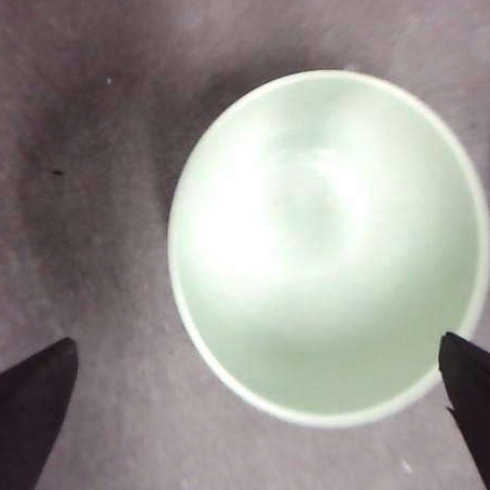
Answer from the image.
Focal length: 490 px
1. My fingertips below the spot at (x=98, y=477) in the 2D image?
No.
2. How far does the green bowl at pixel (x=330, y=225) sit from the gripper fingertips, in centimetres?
My estimate: 13.5 centimetres.
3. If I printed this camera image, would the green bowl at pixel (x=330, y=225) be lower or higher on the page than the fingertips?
In the camera image, the green bowl at pixel (x=330, y=225) appears higher than the fingertips.
